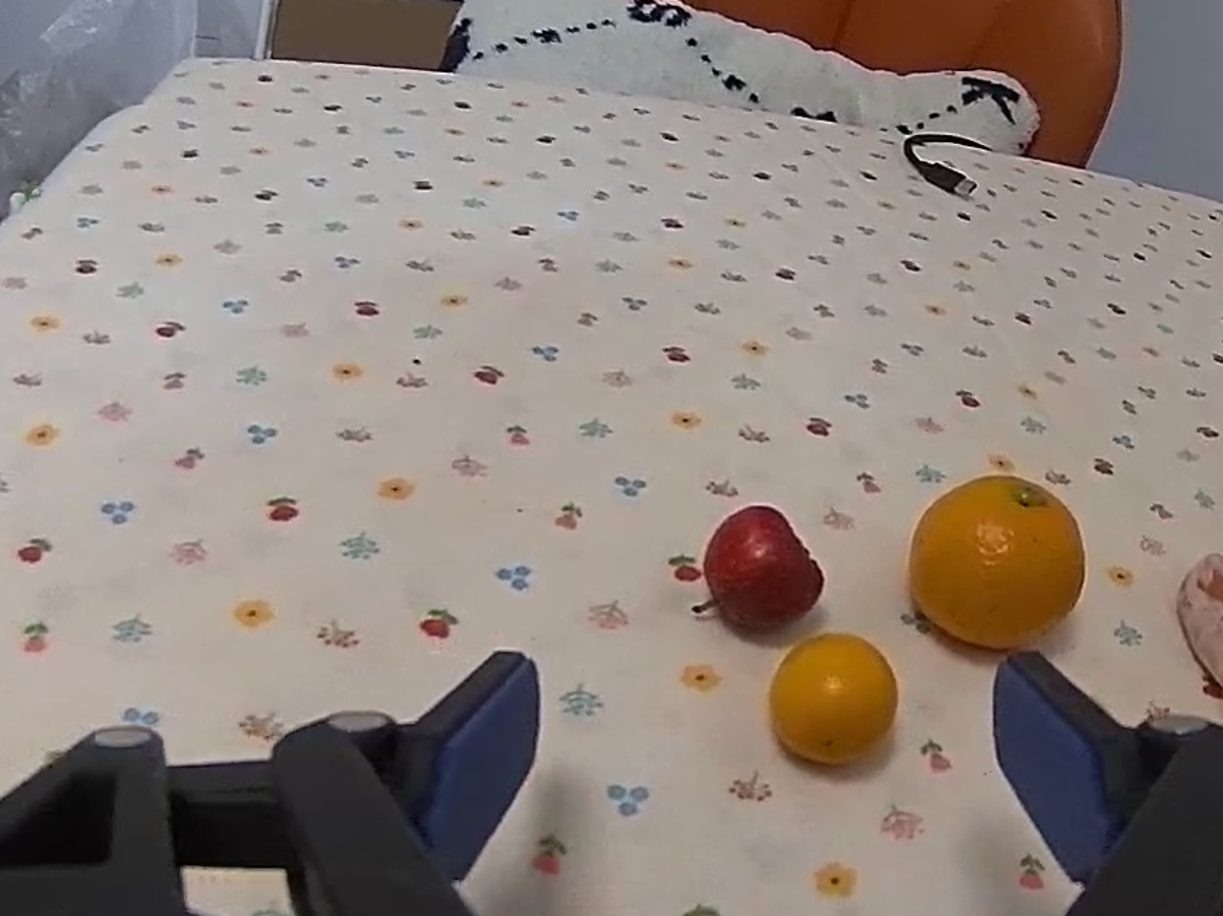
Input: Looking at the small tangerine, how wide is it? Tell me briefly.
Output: Something like 24 mm.
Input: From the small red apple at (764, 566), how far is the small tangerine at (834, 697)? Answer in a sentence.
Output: That's roughly 34 mm.
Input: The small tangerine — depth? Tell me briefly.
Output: Close to 191 mm.
